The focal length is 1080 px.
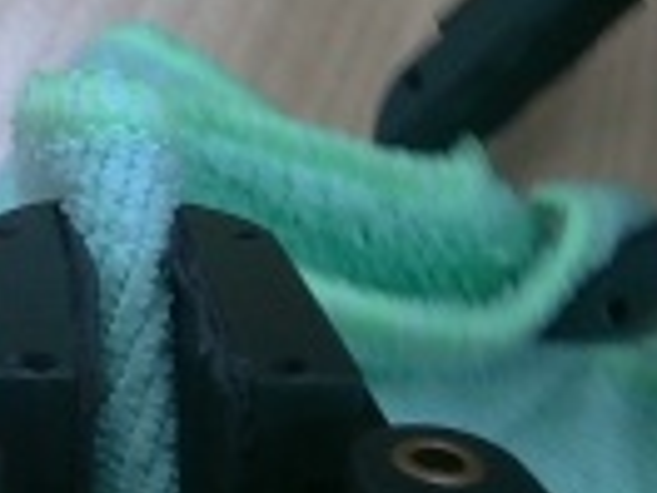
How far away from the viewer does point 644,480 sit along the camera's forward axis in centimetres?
19.1

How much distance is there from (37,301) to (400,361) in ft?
0.30

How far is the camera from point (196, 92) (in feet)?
0.57

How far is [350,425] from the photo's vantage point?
0.08 meters

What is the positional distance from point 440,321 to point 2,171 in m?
0.07

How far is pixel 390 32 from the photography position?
0.21 metres

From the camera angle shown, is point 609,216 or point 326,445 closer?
point 326,445

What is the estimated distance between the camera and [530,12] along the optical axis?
16.5 centimetres

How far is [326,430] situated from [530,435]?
10.8cm

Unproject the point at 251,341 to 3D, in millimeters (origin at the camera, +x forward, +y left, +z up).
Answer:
(88, 6, -8)

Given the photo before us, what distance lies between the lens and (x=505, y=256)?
178 millimetres

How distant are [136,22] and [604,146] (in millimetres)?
89

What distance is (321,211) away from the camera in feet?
0.56

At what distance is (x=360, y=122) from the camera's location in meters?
0.20

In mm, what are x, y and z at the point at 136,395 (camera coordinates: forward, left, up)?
(103, 18, -14)

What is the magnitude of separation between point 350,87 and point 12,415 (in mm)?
136

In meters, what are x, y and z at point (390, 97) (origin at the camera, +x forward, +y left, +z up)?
(0.176, -0.008, 0.023)

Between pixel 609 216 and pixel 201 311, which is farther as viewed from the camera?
pixel 609 216

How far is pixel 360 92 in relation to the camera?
0.21 metres

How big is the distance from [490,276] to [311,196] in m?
0.03
